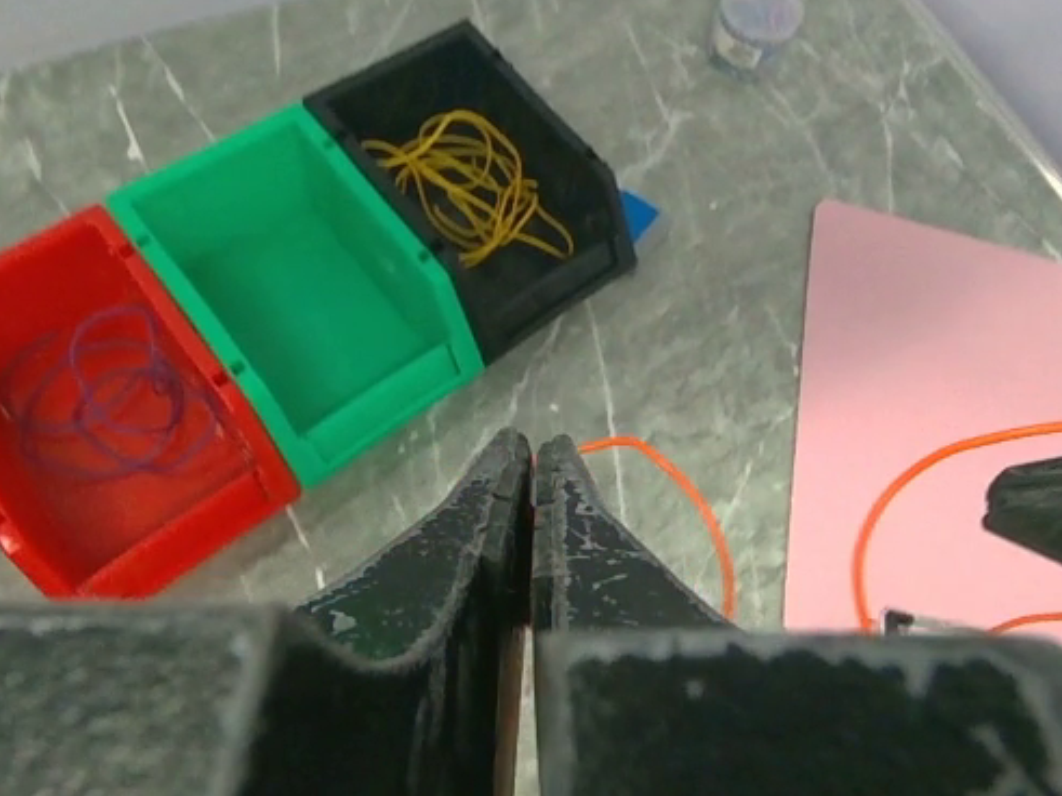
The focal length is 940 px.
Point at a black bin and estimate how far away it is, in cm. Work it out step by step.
Location: (446, 74)
Opposite edges: (398, 53), (574, 303)
Span in the image = sqrt((574 - 398)^2 + (303 - 53)^2) = 306 px
Physical span ≈ 18.3 cm
Depth = focal length * physical span / span in the image = 940 * 18.3 / 306 = 56.2 cm
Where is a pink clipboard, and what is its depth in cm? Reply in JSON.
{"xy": [950, 345], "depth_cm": 63.2}
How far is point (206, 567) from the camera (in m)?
0.490
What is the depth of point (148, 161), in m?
0.589
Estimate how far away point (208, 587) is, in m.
0.487
